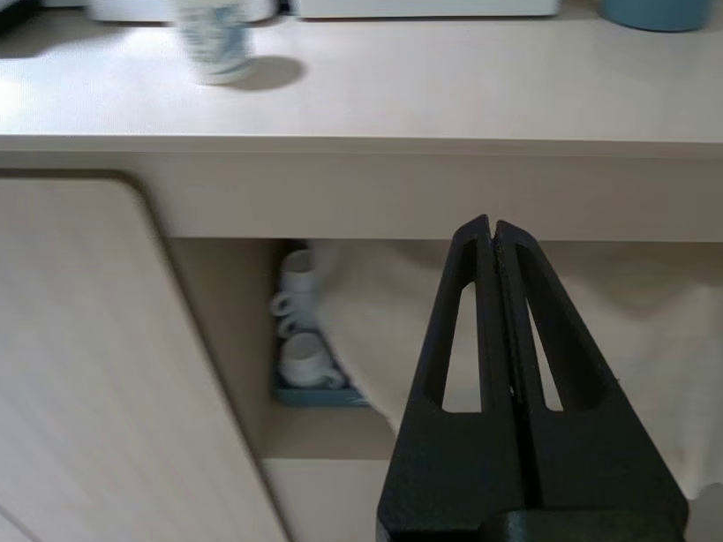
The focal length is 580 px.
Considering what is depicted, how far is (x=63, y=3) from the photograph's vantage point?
667 mm

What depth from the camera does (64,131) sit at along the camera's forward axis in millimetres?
468

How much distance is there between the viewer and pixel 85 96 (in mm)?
511

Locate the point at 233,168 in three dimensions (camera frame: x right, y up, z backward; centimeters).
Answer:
(-9.8, 8.1, -46.7)

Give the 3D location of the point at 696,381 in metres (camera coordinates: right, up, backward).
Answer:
(0.427, -0.142, -0.675)

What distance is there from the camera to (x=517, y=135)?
416mm

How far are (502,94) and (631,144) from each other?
11.6 centimetres

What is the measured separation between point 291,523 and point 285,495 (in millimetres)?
96

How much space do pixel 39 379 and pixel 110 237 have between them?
25.4 cm

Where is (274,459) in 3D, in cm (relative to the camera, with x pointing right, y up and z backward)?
(-11.1, -25.1, -79.1)

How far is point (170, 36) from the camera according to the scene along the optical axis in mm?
597

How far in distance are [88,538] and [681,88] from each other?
1050 mm

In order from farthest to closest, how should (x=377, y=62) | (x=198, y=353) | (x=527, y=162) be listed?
(x=198, y=353), (x=377, y=62), (x=527, y=162)

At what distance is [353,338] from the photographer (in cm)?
75.5

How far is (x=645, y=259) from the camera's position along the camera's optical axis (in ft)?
2.296

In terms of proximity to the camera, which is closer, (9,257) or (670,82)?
(670,82)

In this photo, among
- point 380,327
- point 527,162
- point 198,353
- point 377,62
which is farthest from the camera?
point 380,327

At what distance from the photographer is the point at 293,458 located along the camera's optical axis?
0.786m

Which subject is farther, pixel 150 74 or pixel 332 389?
pixel 332 389

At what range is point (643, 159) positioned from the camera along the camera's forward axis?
41.2 centimetres

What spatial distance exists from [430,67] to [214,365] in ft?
1.249

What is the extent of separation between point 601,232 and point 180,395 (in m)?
0.482

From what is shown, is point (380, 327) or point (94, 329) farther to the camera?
point (380, 327)
